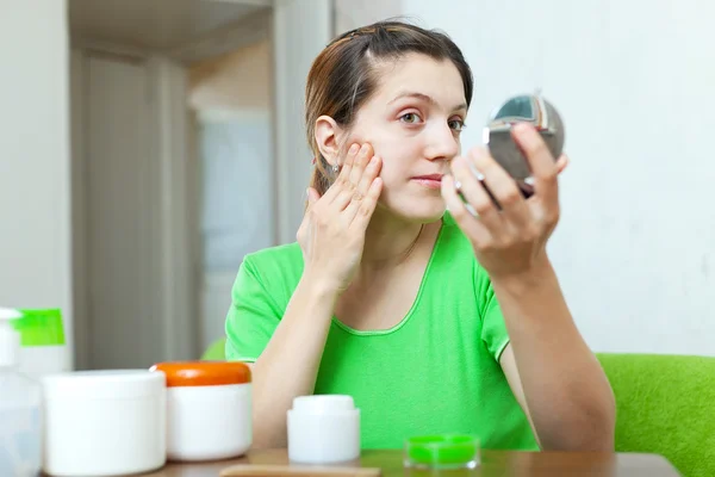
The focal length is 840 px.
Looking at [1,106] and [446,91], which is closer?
[446,91]

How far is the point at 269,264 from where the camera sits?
1.17m

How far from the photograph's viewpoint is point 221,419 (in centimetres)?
64

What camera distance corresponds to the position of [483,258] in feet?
2.31

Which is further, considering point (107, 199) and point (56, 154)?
point (107, 199)

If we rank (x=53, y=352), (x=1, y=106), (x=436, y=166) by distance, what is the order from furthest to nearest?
(x=1, y=106) → (x=436, y=166) → (x=53, y=352)

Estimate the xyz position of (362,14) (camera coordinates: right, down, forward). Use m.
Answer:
(0.02, -0.75, 2.81)

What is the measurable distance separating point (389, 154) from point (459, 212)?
0.39m

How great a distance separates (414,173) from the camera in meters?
1.06

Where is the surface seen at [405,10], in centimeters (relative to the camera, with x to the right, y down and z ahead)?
(15, -70, 256)

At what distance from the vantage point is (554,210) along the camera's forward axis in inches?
26.3

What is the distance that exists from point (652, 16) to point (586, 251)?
51 centimetres

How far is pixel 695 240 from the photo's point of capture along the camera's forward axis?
157cm

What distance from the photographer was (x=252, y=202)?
4.17 m

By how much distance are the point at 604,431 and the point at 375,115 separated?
493 millimetres

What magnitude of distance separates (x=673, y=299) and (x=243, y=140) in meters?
2.98

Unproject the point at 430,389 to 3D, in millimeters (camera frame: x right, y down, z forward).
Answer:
(91, 187, 1037)

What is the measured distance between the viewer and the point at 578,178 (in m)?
1.86

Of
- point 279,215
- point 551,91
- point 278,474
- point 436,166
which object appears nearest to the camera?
point 278,474

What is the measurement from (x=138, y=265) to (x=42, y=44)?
149 cm

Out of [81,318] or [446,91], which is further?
[81,318]

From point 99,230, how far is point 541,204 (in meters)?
3.46

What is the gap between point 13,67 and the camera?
262 centimetres
